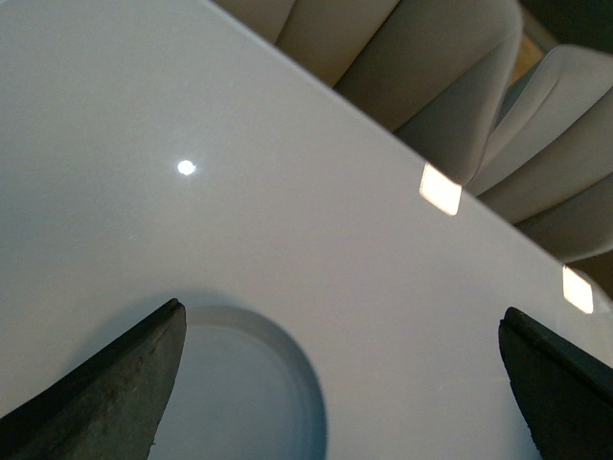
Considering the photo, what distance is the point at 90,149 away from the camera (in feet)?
1.108

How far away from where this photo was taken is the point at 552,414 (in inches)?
3.19

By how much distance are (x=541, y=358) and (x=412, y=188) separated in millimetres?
484

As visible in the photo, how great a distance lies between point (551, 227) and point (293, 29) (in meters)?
0.697

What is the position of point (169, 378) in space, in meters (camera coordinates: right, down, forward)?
(-0.033, 0.034, 0.091)

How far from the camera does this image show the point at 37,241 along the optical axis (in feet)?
0.954

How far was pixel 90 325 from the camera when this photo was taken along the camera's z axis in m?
0.286

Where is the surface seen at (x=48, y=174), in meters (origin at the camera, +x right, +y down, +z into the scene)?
(-0.213, -0.050, 0.313)

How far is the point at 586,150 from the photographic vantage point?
28.39 inches

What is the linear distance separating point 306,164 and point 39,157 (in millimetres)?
267

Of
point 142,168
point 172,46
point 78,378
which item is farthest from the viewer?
point 172,46

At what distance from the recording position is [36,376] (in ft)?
0.853

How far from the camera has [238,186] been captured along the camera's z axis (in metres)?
0.399

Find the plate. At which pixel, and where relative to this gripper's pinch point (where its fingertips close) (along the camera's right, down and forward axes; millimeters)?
[239,393], offset (-63, 109, 212)

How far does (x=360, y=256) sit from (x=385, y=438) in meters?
0.191

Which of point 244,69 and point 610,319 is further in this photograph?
point 610,319

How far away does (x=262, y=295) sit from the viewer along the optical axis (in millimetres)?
359

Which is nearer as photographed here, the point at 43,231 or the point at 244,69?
the point at 43,231
